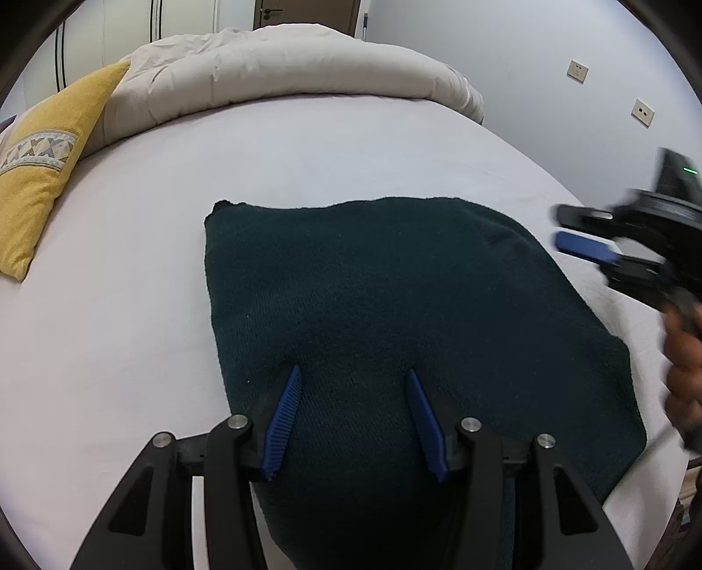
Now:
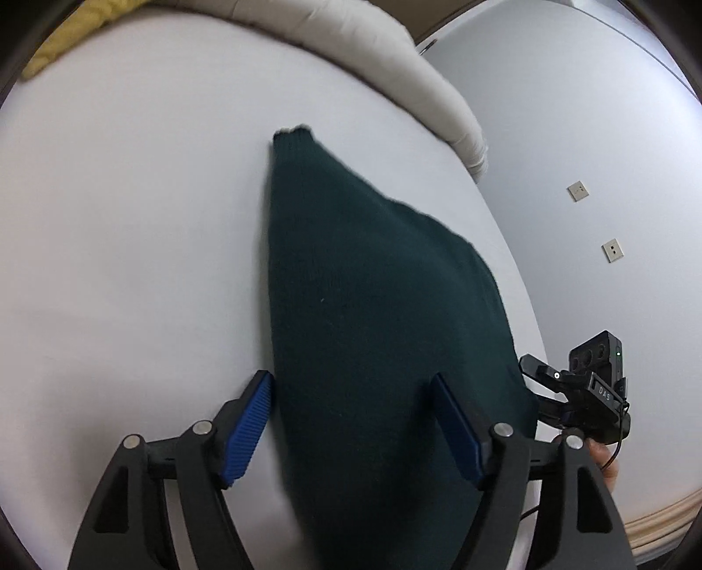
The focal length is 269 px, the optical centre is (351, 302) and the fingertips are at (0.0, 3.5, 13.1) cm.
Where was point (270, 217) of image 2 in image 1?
[211, 303]
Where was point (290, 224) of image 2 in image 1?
[227, 301]
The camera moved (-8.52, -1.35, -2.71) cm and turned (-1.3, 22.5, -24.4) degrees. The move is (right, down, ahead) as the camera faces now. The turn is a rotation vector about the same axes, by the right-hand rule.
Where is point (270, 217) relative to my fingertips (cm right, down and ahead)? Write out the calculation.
Match in image 1: (211, 303)
Lens distortion: large, but it has little effect on this depth
Corrected for the turn = (211, 303) rotated by (1.3, -22.5, 24.4) degrees = (55, 189)
Shift in x = 55 − 270 = -215 px
Pixels from centre = 55 − 351 = -296 px
Depth = (focal length × move right − pixels from centre × move ahead) / shift = (269 × (-8.52) − (-296) × (-2.71)) / (-215) = (-2291.88 − 802.16) / (-215) = -3094.04 / (-215) = 14.4 cm
Right of the camera ≈ -4.6 cm
Down from the camera ≈ -4.9 cm
Offset = (right, down, depth) − fingertips = (-4.6, -4.9, 14.4) − (0.0, 3.5, 13.1) = (-4.6, -8.4, 1.3) cm
Between the fingers? no
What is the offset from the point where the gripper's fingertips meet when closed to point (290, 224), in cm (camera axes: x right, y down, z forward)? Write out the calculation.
Match in image 1: (227, 301)
Lens distortion: small
Corrected for the turn = (227, 301) rotated by (1.3, -22.5, 24.4) degrees = (82, 198)
Shift in x = 82 − 290 = -208 px
Pixels from centre = 82 − 351 = -269 px
Depth = (focal length × move right − pixels from centre × move ahead) / shift = (269 × (-8.52) − (-269) × (-2.71)) / (-208) = (-2291.88 − 728.99) / (-208) = -3020.87 / (-208) = 14.5 cm
Right of the camera ≈ -3.4 cm
Down from the camera ≈ -4.4 cm
Offset = (right, down, depth) − fingertips = (-3.4, -4.4, 14.5) − (0.0, 3.5, 13.1) = (-3.4, -7.9, 1.4) cm
Between the fingers? no
